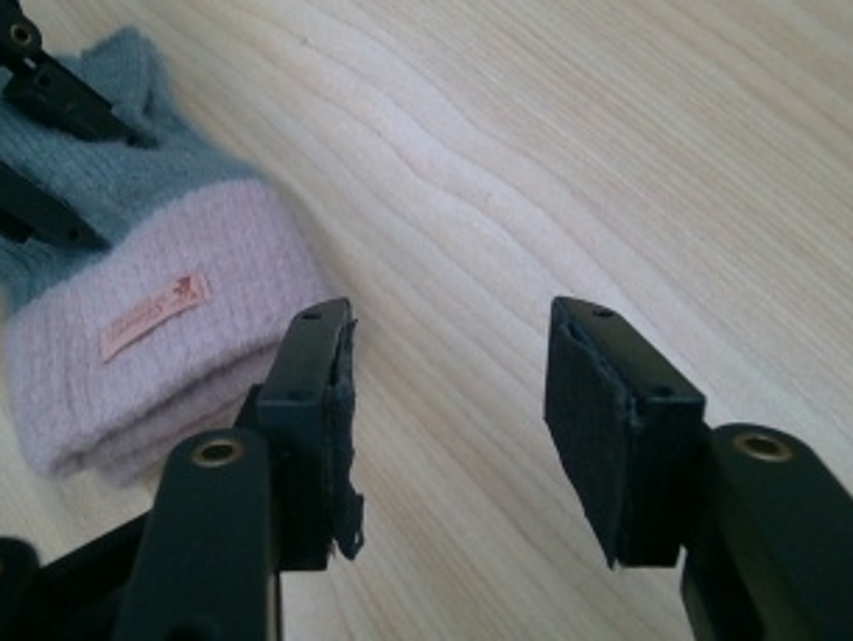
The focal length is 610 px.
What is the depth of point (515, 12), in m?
0.225
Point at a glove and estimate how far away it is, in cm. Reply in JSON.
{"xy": [146, 323], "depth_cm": 16.1}
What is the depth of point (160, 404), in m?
0.155
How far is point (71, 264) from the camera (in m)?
0.174
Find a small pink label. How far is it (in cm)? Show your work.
Pixel: (183, 295)
Endpoints: (102, 344), (204, 281)
Apparent span = sqrt((204 - 102)^2 + (344 - 281)^2) = 120 px
Real span: about 3.2 cm
Distance = focal length * real span / apparent span = 610 * 3.2 / 120 = 16.3 cm
